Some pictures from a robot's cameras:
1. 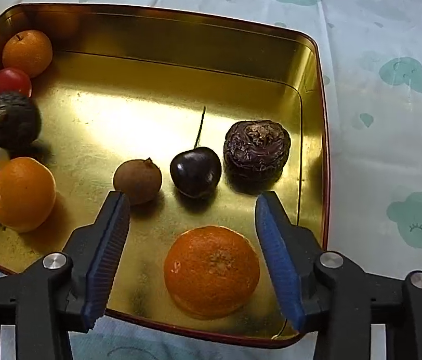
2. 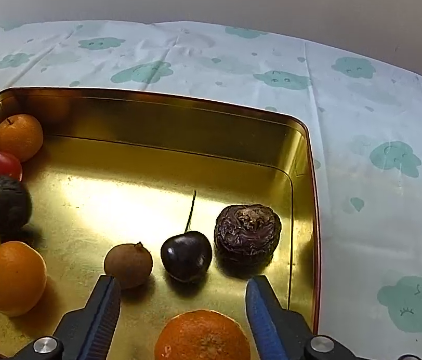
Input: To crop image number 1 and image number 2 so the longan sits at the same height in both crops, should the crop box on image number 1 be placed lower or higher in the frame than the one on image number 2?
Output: higher
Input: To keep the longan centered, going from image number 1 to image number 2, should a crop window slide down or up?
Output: down
